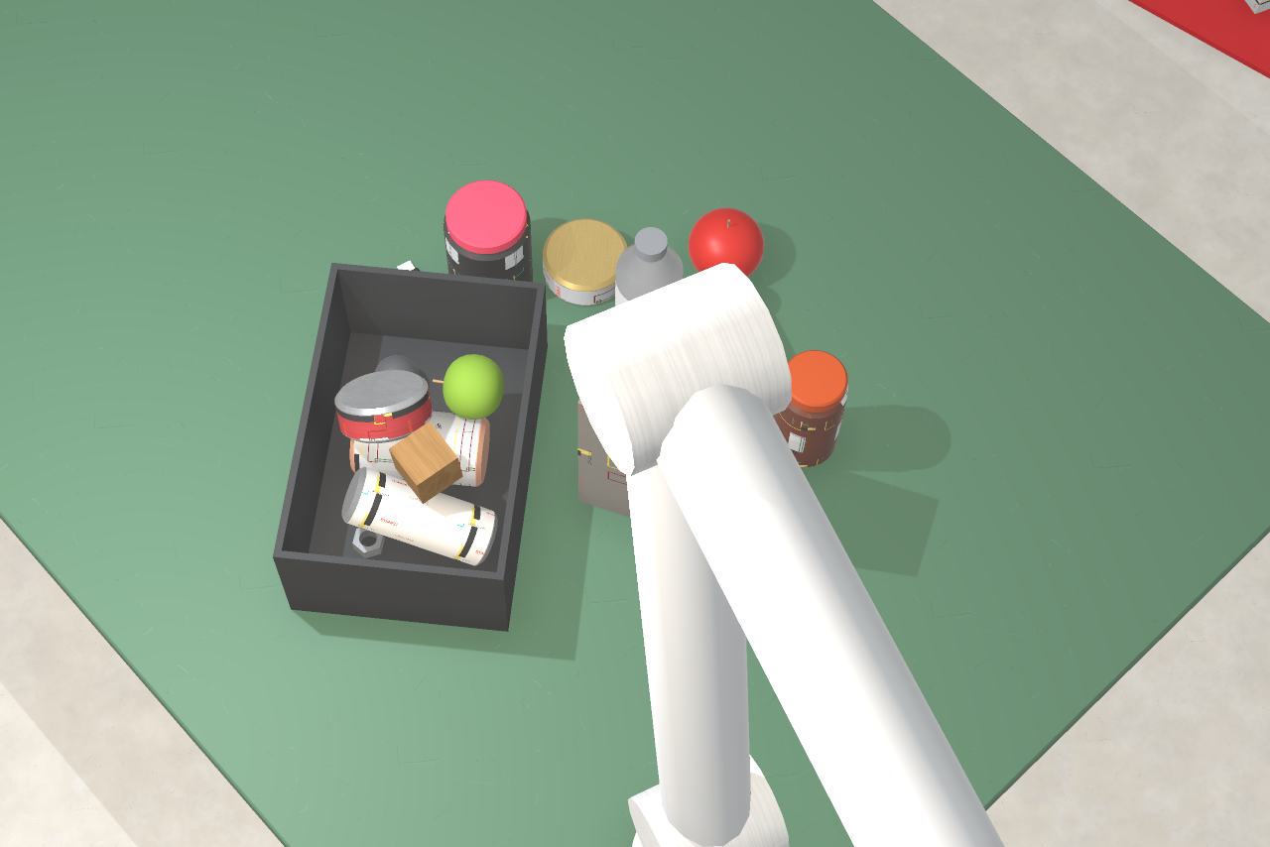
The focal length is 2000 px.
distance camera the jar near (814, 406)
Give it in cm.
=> Somewhere near 179 cm.
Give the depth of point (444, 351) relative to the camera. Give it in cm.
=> It's roughly 195 cm from the lens.
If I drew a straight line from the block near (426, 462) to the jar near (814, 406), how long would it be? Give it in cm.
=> Looks like 35 cm.
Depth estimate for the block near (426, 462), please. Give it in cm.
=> Looks like 176 cm.
